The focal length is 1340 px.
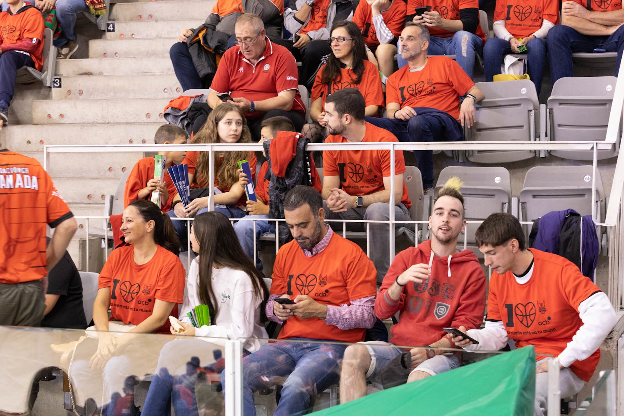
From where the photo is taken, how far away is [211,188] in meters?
7.50

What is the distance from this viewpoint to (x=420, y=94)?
31.6 feet

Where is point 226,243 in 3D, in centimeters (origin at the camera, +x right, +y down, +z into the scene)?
(-43, 18, 675)

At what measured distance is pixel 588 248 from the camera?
6.59m

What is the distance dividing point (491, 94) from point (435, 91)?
1.63 ft

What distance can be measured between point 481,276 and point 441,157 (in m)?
3.71

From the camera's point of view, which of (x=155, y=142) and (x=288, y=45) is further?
(x=288, y=45)

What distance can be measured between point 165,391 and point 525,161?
5.57m

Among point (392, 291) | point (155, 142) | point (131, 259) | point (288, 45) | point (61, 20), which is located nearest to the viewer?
point (392, 291)

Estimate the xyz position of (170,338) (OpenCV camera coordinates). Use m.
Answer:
(-0.46, 0.42, 4.32)

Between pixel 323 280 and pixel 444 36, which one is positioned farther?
pixel 444 36

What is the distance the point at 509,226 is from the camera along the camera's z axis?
5.96 meters

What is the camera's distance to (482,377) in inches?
137

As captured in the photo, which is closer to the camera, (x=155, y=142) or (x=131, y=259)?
(x=131, y=259)

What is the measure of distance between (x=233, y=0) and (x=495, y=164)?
323cm

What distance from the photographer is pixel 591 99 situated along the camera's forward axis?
361 inches

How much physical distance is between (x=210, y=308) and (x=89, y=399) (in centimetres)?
199

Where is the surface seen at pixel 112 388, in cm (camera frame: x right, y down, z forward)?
(-69, 62, 460)

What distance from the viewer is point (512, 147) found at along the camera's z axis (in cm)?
669

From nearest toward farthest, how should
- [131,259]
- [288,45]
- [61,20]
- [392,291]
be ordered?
[392,291], [131,259], [288,45], [61,20]

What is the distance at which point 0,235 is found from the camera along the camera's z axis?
5.72 meters

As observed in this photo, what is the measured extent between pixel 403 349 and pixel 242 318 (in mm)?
2539

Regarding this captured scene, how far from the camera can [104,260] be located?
30.5 feet
